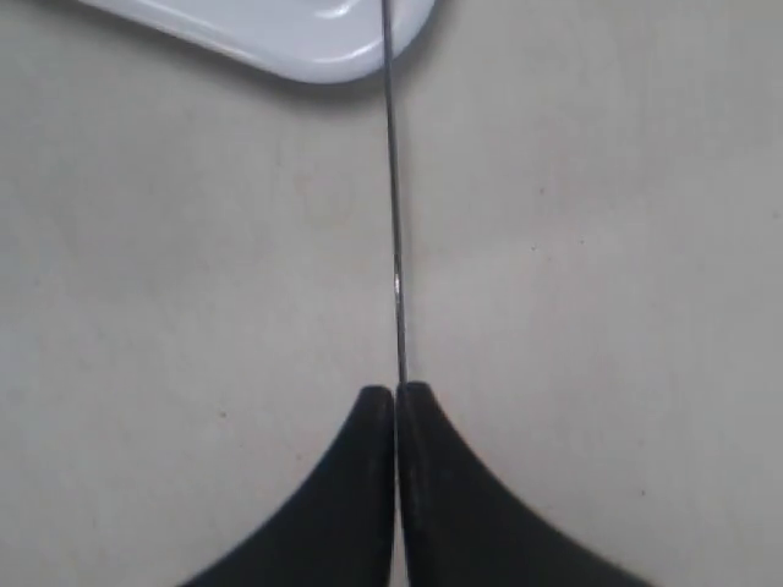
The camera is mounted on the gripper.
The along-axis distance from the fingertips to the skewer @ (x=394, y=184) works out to 7.5 cm.
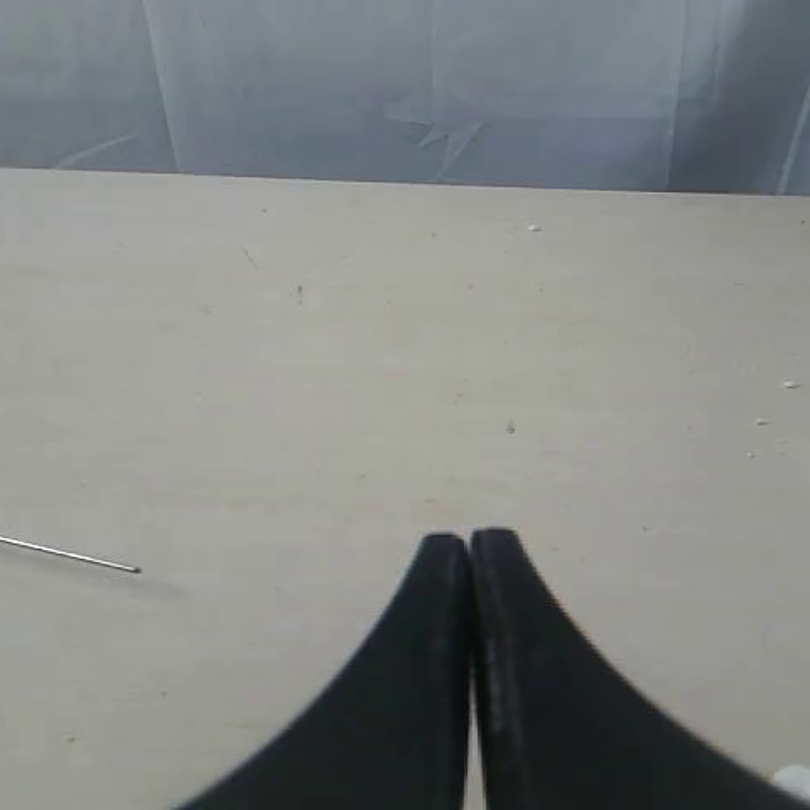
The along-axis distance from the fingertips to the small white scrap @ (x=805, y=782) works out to 10.2 cm.
